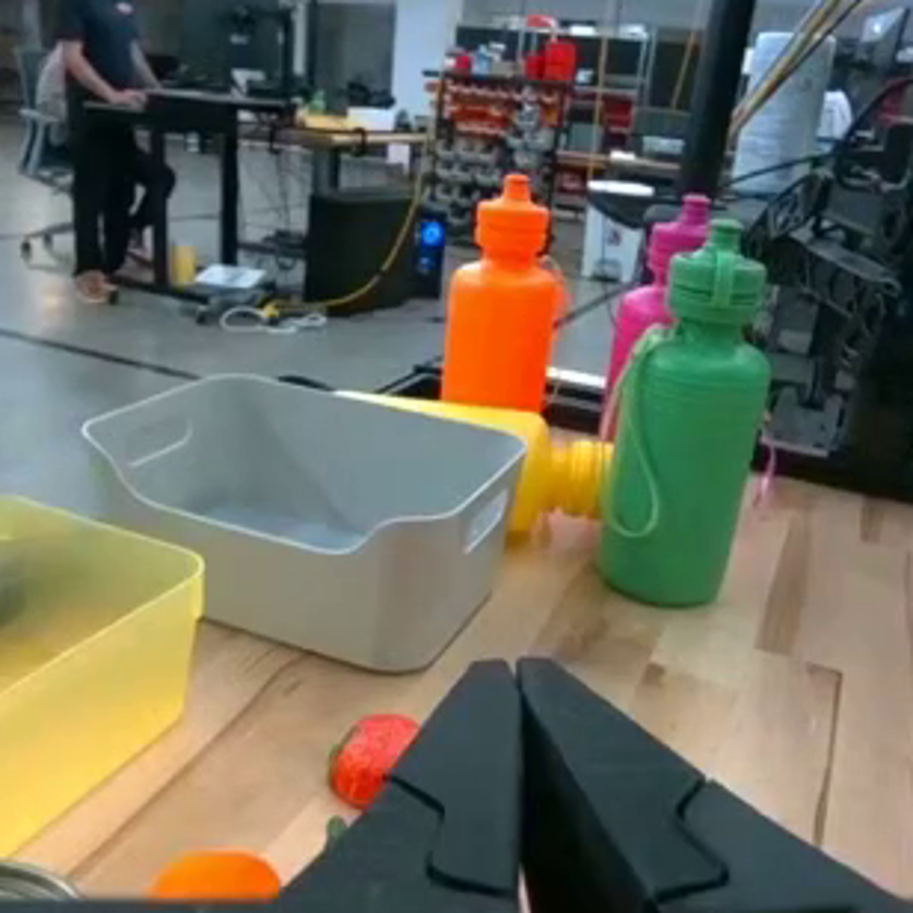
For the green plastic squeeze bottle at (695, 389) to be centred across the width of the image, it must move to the left.
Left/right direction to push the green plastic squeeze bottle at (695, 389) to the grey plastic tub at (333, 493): left.
